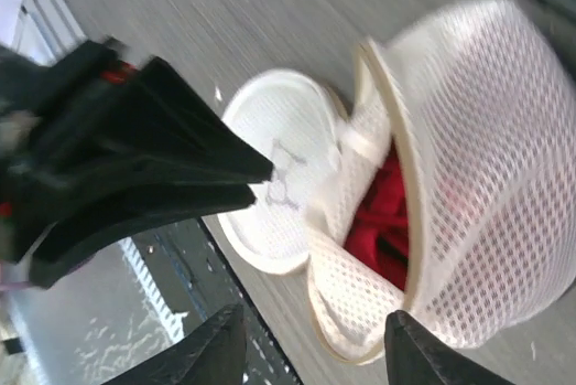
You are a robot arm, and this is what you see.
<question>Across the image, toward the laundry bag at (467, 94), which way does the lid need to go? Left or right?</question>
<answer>Right.</answer>
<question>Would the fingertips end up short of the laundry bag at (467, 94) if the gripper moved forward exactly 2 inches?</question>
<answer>Yes.</answer>
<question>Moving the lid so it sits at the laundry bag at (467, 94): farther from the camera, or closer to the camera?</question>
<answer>Closer.</answer>
